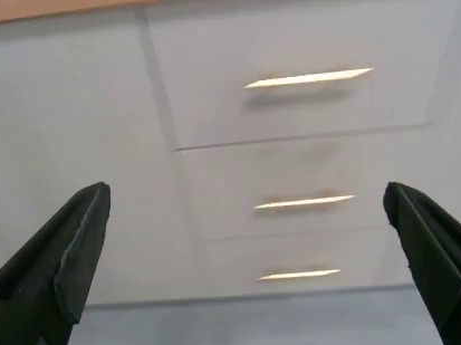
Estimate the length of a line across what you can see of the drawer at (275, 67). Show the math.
True span ≈ 36.6 cm
Endpoints: (161, 76), (441, 55)
Span in the image = √((441 − 161)² + (76 − 55)²) = 281 px
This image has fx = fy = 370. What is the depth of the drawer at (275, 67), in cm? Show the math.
Distance = focal length × true span ÷ span in the image = 370 × 36.6 ÷ 281 = 48.2 cm
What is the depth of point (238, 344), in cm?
87.0
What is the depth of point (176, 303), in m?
0.980
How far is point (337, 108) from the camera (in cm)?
52.3
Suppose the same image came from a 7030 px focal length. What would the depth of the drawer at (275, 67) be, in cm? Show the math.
Distance = focal length × true span ÷ span in the image = 7030 × 36.6 ÷ 281 = 915.7 cm
